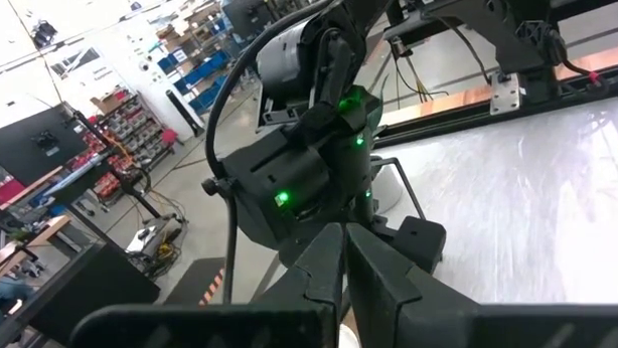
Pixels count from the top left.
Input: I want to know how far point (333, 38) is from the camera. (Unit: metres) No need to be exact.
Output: Somewhere near 0.23m.
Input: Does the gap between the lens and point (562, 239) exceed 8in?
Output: Yes.
